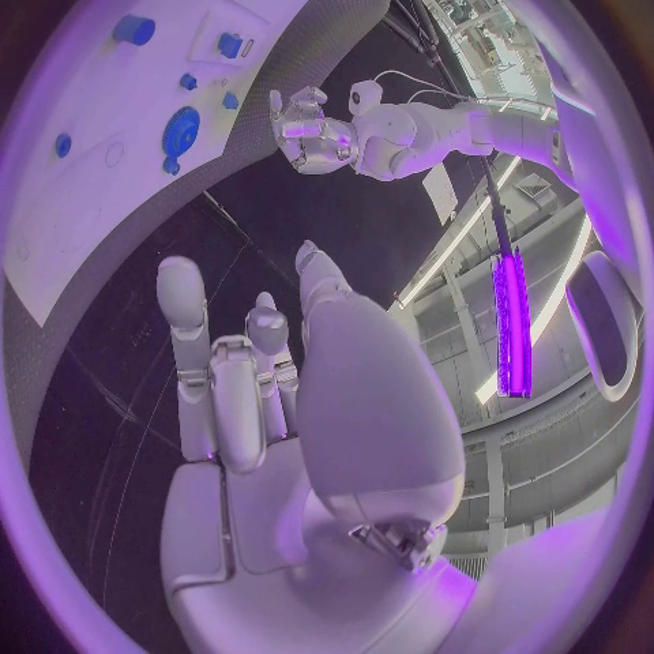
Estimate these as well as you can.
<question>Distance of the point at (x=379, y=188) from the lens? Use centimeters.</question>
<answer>90.8 centimeters</answer>
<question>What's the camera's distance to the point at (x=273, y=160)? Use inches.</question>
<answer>31.1 inches</answer>
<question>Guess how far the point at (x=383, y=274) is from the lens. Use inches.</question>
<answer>46.2 inches</answer>
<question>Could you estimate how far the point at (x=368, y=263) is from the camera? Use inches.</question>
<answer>44.3 inches</answer>
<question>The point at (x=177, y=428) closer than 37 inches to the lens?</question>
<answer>yep</answer>
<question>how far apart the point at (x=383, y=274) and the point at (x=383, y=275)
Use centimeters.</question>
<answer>0.8 centimeters</answer>
